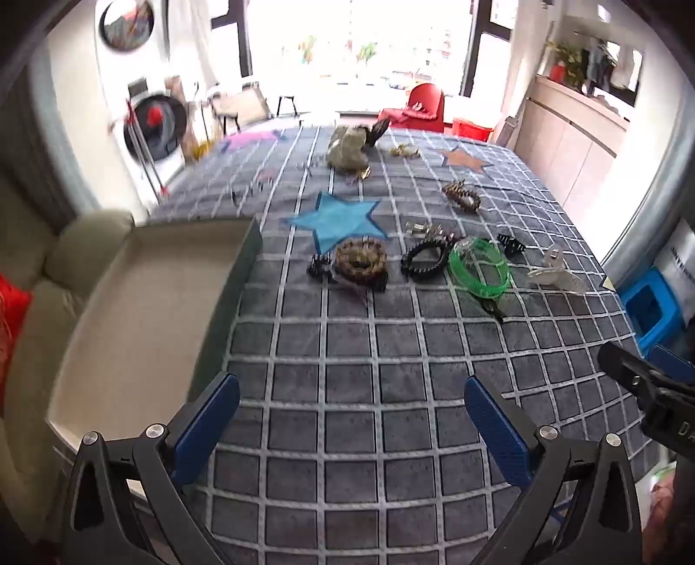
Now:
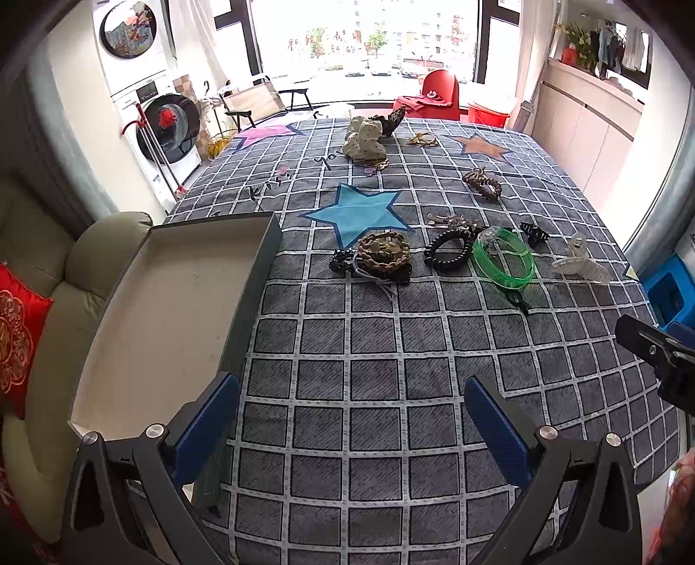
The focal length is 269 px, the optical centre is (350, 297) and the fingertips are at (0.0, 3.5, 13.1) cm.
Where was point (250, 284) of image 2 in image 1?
[228, 287]
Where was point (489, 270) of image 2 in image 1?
[465, 279]
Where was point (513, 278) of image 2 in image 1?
[488, 288]
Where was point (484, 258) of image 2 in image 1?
[460, 267]
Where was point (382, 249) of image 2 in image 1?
[359, 256]
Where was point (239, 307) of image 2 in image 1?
[216, 309]
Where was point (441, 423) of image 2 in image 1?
[415, 427]
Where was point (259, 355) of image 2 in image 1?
[235, 357]
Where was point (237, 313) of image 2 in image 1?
[214, 315]
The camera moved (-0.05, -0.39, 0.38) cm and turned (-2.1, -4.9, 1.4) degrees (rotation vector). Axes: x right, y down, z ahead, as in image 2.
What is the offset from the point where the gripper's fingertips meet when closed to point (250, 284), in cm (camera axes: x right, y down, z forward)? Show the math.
Match in image 1: (228, 287)
Lens distortion: small
With the camera's turn undone = (228, 287) rotated by (2.1, 4.9, -1.4) degrees = (254, 280)
Parallax in x = 254 - 250 = 4 px, too small to triangulate
Estimated depth ≈ 22.8 cm
Right of the camera ≈ -8.9 cm
Down from the camera ≈ -1.2 cm
From the fingertips = (right, down, depth) - fingertips = (-8.9, -1.2, 22.8) - (0.0, 3.5, 13.1) = (-8.9, -4.7, 9.7) cm
Would closing now pinch that exact spot? no
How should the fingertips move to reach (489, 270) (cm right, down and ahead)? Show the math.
Match in image 1: (465, 279)
Lens distortion: too large to triangulate
Estimated depth ≈ 23.9 cm
Right of the camera ≈ 13.7 cm
Down from the camera ≈ -2.7 cm
From the fingertips = (right, down, depth) - fingertips = (13.7, -2.7, 23.9) - (0.0, 3.5, 13.1) = (13.7, -6.2, 10.8) cm
Would closing now pinch that exact spot? no
